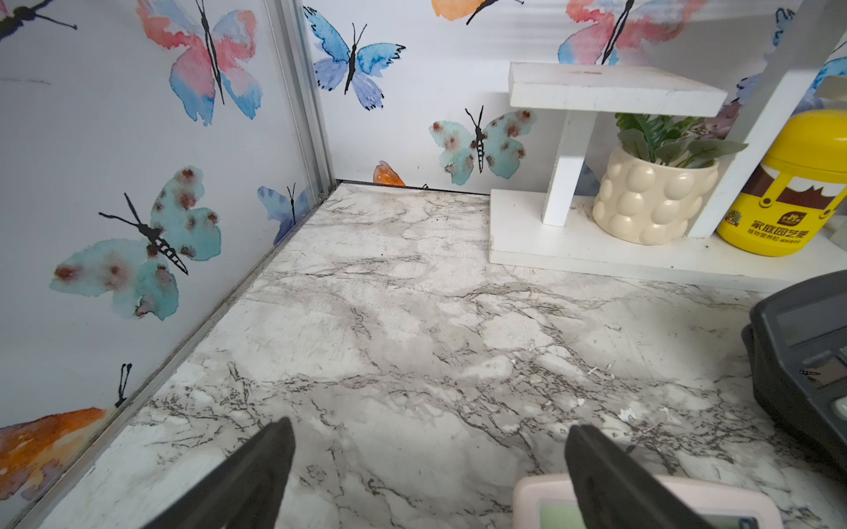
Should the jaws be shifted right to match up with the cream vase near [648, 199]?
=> yes
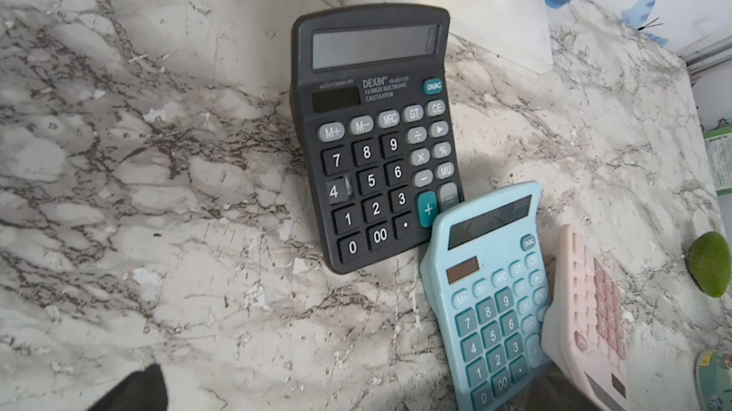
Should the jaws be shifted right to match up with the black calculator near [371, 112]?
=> yes
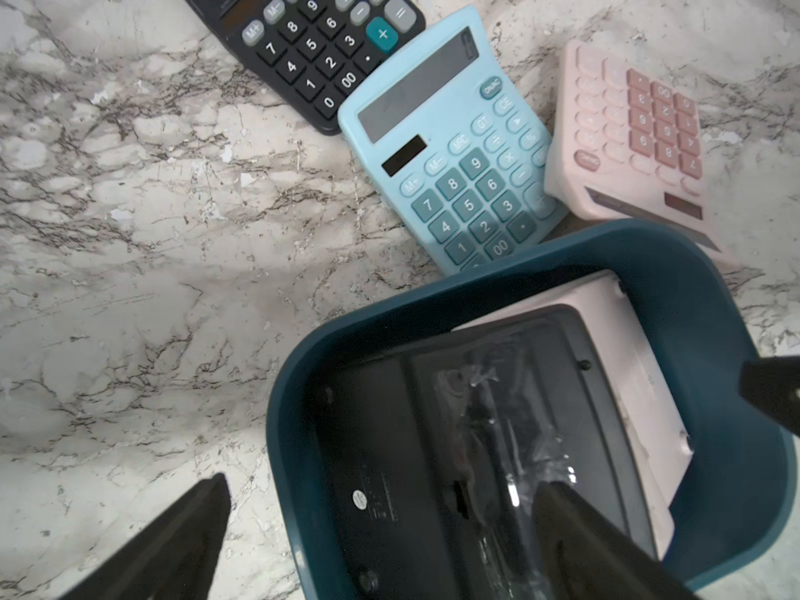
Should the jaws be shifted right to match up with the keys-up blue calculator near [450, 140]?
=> yes
